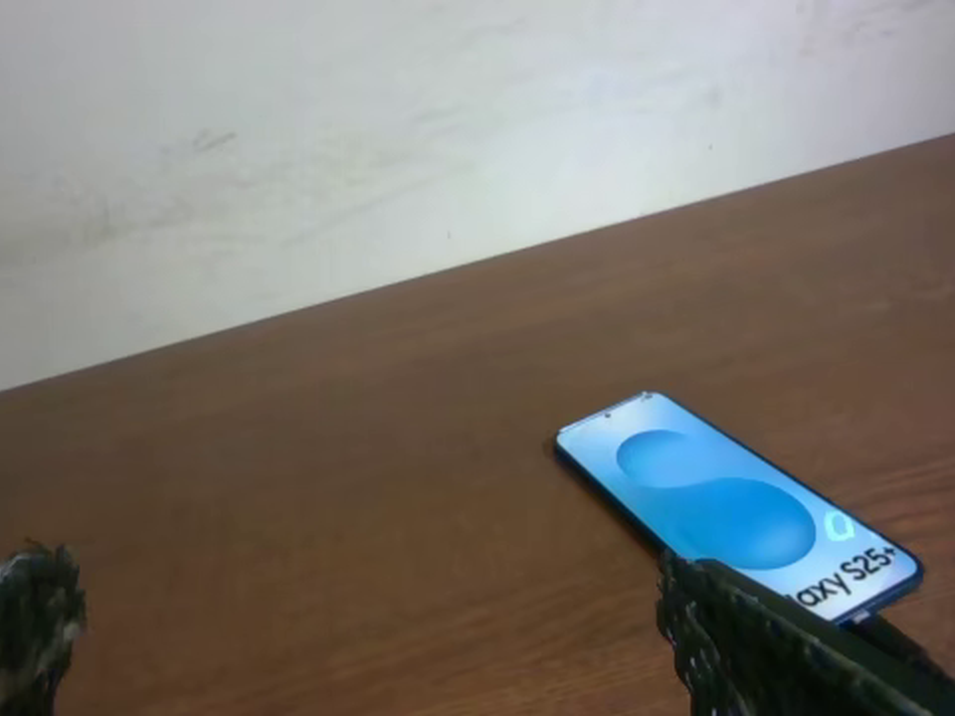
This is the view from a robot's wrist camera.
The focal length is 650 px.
For alignment with the phone, the direction of travel is right.
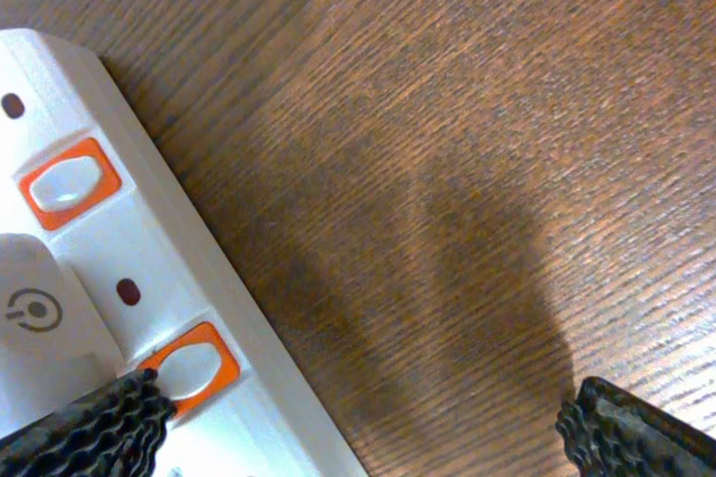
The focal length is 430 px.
For alignment with the white socket strip, the direction of travel is left.
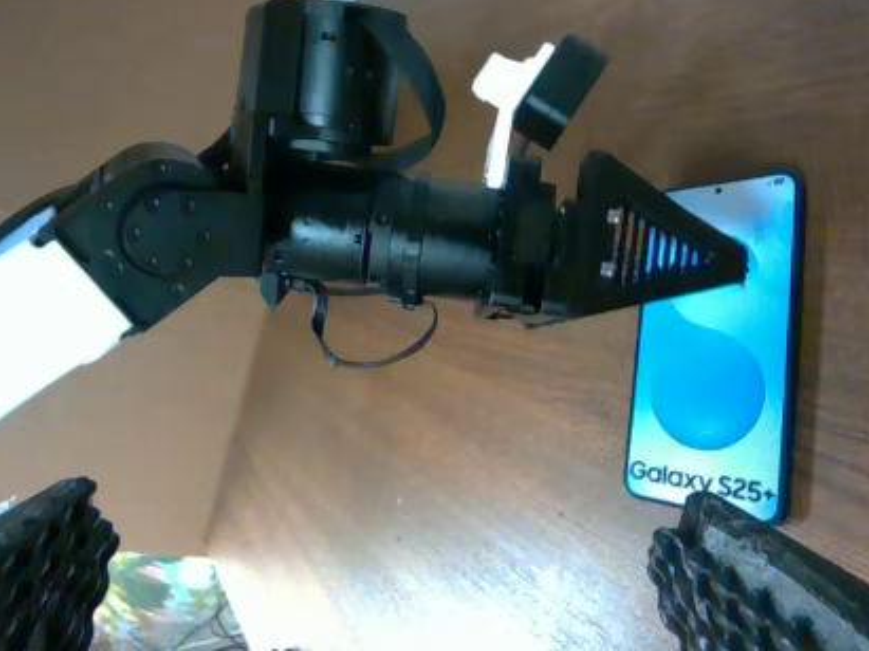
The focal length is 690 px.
For alignment with the phone, the direction of travel is right.
